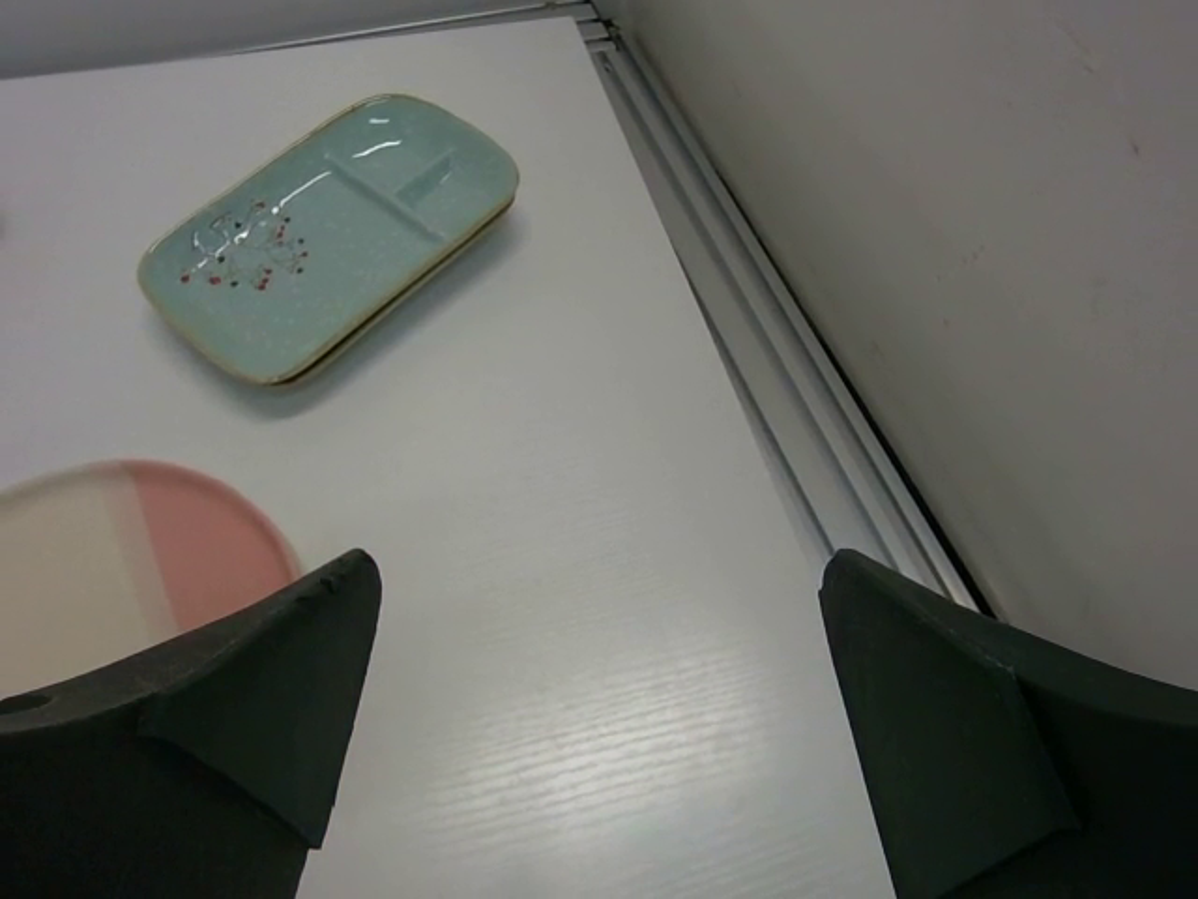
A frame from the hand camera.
Suppose the picture is rotated 270 degrees counterclockwise. Is the cream-and-pink round plate at (169, 542) then in the bottom or top half? Top.
Suppose the image is cut in two down the middle and only the left piece is saved. Is the part of the cream-and-pink round plate at (169, 542) in the saved piece? Yes.
